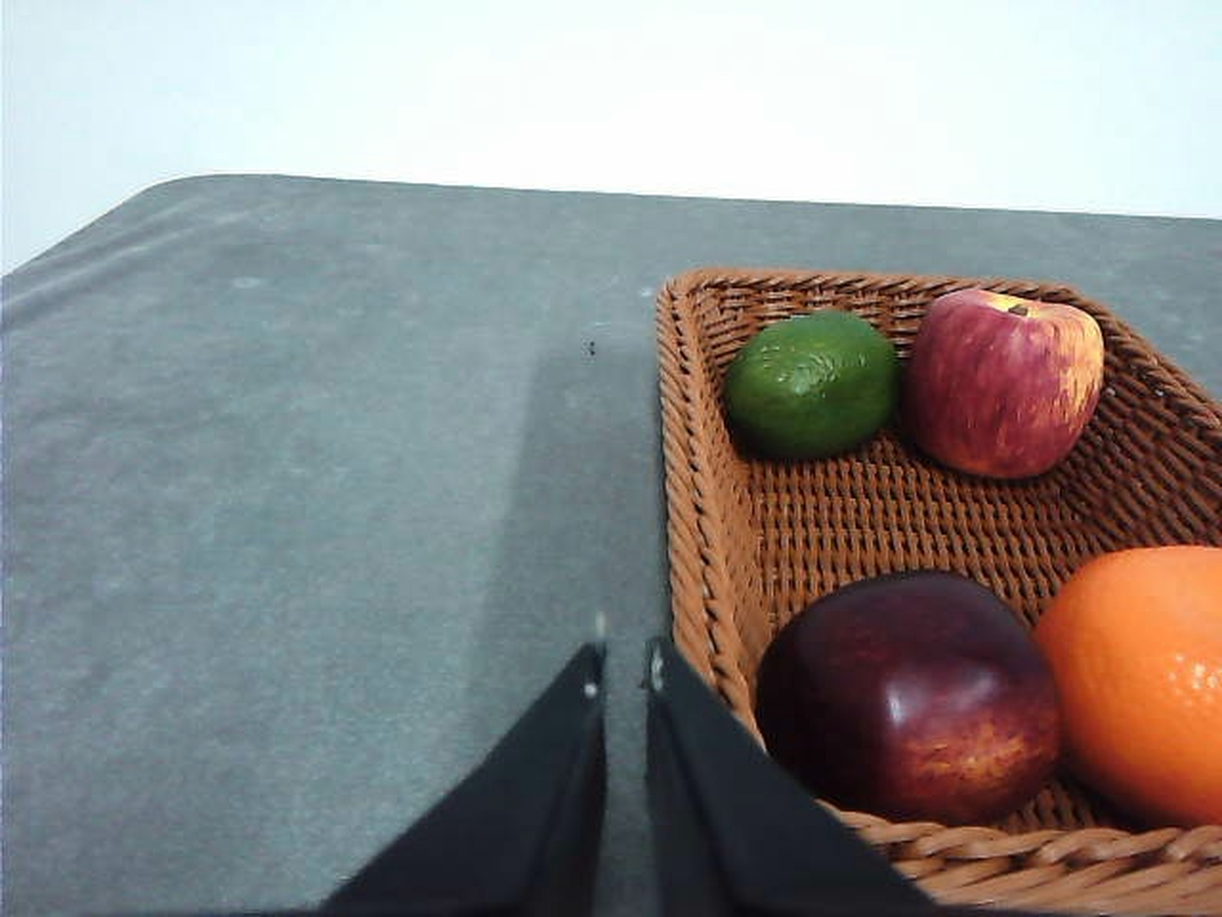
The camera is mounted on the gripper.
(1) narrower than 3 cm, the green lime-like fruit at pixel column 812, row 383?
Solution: No.
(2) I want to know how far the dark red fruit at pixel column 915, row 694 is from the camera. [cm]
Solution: ~18.8 cm.
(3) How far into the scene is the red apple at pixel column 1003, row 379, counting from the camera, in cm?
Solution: ~31.9 cm.
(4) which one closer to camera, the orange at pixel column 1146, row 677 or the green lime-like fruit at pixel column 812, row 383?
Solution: The orange.
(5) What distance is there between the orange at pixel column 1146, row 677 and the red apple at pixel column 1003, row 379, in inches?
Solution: ~5.6 in.
